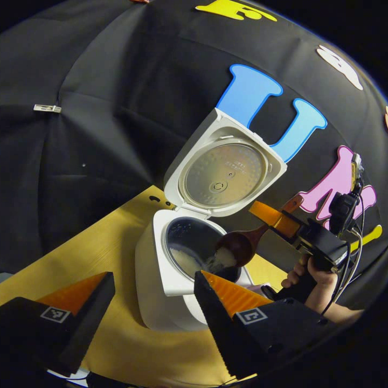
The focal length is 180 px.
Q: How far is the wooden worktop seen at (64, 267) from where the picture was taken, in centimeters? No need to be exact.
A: 25 centimeters.
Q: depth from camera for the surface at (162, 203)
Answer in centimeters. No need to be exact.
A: 70 centimeters.
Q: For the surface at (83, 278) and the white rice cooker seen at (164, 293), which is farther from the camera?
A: The surface at (83, 278).
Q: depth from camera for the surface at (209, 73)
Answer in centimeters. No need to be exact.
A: 40 centimeters.
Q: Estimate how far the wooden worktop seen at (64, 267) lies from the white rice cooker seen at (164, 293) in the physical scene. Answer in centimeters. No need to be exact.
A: 23 centimeters.
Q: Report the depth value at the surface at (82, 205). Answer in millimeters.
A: 666 millimeters.
